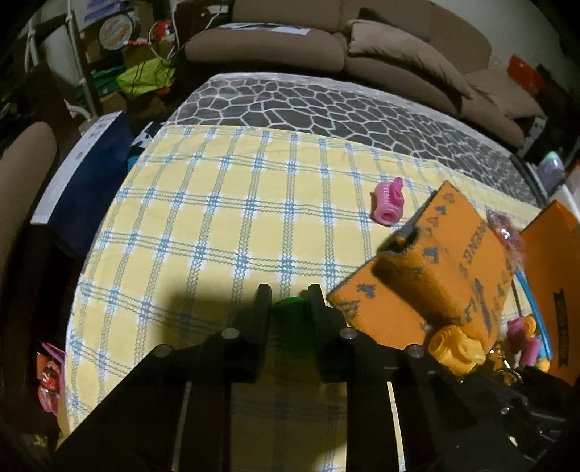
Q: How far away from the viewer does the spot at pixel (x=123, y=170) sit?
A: About 52.6 cm.
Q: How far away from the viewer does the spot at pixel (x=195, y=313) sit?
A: About 12.0 cm.
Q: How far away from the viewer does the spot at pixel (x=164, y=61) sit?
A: About 62.1 cm.
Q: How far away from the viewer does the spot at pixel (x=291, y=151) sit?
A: About 19.9 cm.
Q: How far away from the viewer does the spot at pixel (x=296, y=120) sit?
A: About 23.2 cm.
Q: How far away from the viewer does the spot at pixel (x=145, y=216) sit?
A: About 14.8 cm.
